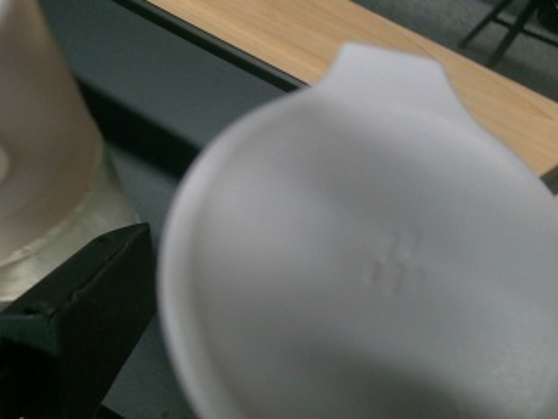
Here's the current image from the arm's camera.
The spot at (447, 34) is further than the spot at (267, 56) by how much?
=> 105.7 cm.
